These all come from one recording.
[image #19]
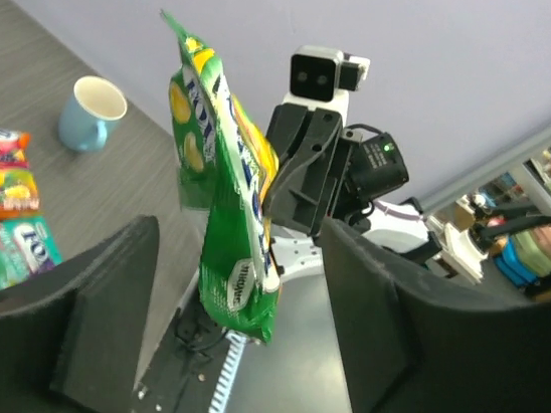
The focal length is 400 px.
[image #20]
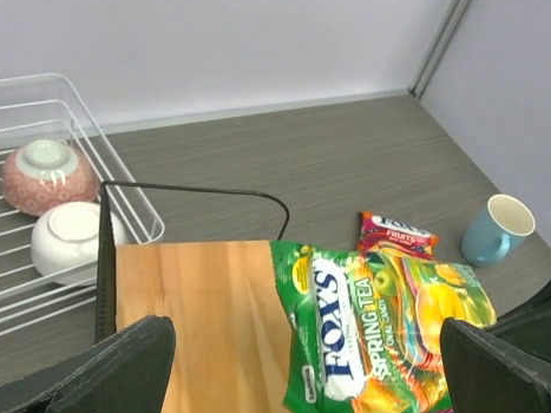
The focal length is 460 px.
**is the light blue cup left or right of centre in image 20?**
Right

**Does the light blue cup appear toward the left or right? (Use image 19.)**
Left

